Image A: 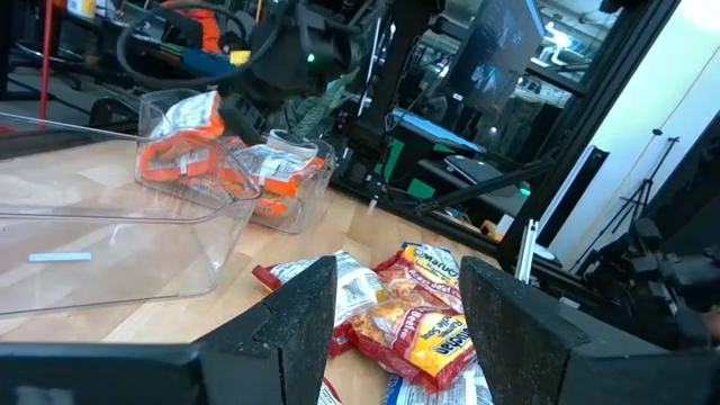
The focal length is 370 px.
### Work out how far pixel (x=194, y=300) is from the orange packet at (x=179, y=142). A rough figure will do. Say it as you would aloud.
Nine inches.

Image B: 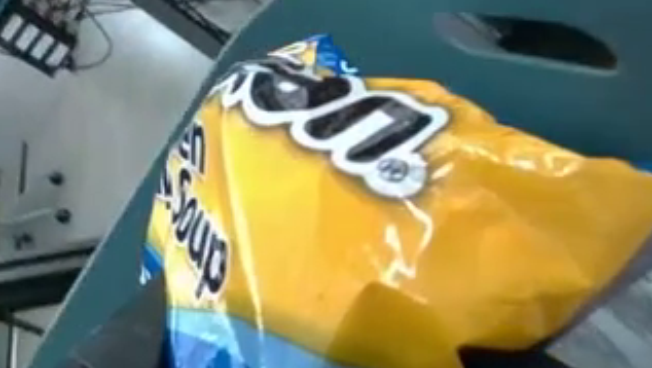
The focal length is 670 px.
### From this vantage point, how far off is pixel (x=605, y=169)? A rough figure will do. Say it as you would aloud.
Three inches.

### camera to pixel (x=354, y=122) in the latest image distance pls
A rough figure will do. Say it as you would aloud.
Three inches.

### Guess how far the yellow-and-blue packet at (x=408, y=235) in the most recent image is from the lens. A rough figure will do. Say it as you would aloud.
Three inches.

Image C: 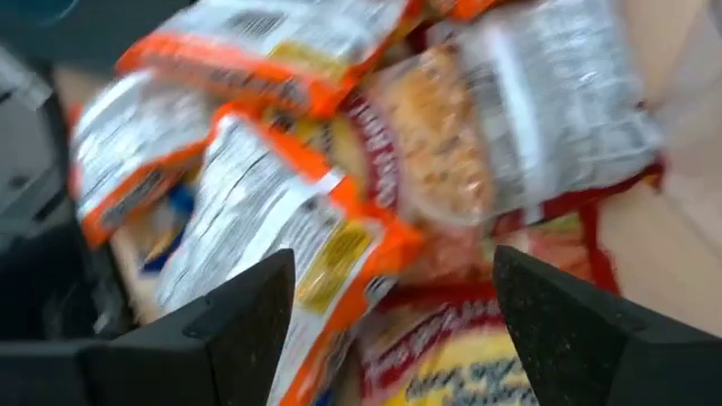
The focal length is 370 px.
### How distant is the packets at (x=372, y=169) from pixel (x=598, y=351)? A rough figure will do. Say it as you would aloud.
Five inches.

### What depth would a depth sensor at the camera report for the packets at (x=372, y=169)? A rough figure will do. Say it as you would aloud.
Seven inches.

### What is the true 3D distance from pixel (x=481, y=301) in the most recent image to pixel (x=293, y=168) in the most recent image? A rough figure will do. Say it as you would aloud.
Four inches.

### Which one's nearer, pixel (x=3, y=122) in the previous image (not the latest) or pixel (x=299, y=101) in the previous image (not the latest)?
Pixel (x=299, y=101) in the previous image (not the latest).

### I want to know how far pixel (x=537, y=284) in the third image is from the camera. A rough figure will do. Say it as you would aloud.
Three inches.

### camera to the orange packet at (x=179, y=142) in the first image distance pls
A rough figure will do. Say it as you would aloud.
Eighteen inches.

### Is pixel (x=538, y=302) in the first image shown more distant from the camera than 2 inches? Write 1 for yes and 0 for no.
1

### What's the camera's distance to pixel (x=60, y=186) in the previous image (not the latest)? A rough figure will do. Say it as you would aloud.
One hundred inches.

